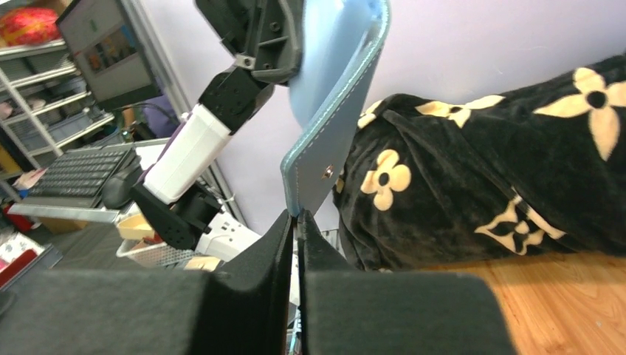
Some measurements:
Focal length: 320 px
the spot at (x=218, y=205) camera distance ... 52.5cm
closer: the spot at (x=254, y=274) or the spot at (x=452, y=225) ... the spot at (x=254, y=274)
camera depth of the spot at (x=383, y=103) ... 62.1cm
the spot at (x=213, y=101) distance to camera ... 35.8cm
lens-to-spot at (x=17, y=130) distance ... 339.8cm
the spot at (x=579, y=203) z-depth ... 48.8cm
